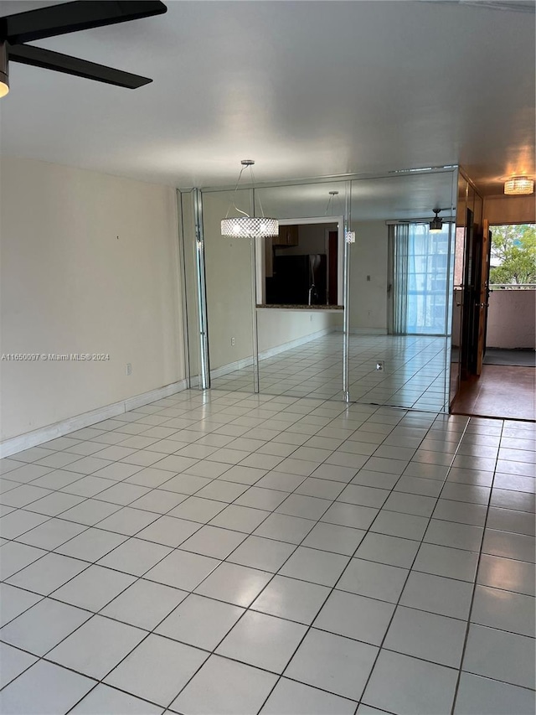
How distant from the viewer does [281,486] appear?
10.7ft

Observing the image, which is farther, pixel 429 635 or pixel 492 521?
pixel 492 521

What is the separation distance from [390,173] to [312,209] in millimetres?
827

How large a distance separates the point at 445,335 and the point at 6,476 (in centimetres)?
380

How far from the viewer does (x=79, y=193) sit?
438 centimetres

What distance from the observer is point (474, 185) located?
18.5 feet

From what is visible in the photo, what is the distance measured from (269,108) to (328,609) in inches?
95.2

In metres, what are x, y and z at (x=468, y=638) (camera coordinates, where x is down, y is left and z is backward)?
(1.04, -0.75, -1.94)

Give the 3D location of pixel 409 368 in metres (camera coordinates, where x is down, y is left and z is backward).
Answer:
(0.12, -1.60, -5.87)

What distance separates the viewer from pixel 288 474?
3.45 m

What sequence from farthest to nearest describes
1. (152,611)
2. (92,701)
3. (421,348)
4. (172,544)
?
(421,348) → (172,544) → (152,611) → (92,701)

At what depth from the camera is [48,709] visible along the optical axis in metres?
1.66

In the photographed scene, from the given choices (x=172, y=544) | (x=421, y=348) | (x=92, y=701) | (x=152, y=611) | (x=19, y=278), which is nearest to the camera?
(x=92, y=701)

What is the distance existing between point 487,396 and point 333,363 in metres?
1.65

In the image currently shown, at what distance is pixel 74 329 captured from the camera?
4414mm

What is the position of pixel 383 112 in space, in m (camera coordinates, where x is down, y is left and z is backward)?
(-1.35, -0.64, -2.88)

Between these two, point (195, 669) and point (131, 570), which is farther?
point (131, 570)

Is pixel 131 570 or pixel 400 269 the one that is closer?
pixel 131 570

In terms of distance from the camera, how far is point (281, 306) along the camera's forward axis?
5648 mm

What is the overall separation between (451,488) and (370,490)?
1.65 feet

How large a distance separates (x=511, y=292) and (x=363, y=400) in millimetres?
4532

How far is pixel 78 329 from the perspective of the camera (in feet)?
14.6

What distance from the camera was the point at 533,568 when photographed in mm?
2354
